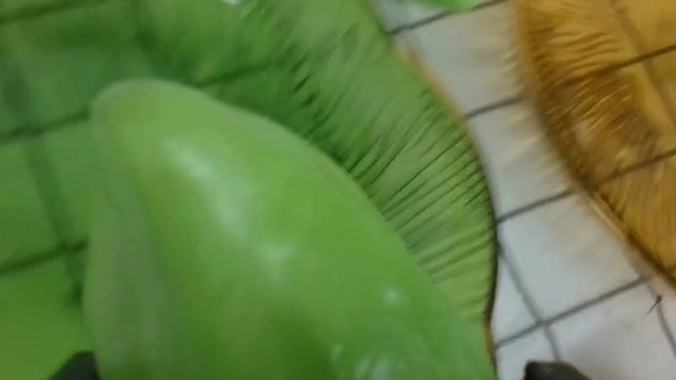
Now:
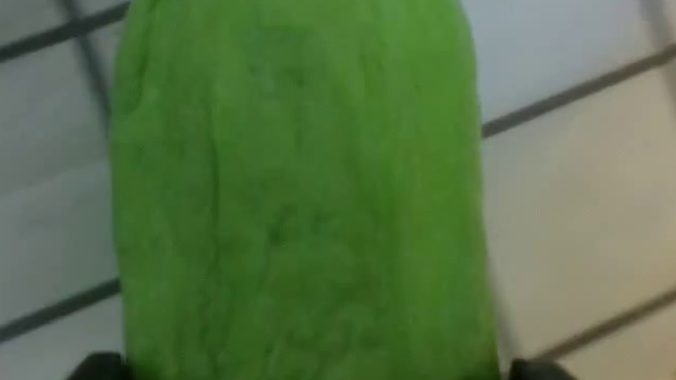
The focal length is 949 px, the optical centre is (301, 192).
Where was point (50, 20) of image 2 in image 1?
out of view
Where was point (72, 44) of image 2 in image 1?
out of view
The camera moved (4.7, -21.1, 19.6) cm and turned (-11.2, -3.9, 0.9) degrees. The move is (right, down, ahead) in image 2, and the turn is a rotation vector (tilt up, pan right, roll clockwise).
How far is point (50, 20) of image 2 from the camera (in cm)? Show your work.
Same point in image 1: out of view, so can't triangulate
Estimated depth ≈ 14.3 cm
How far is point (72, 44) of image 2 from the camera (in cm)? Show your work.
Same point in image 1: out of view, so can't triangulate
Estimated depth ≈ 14.3 cm
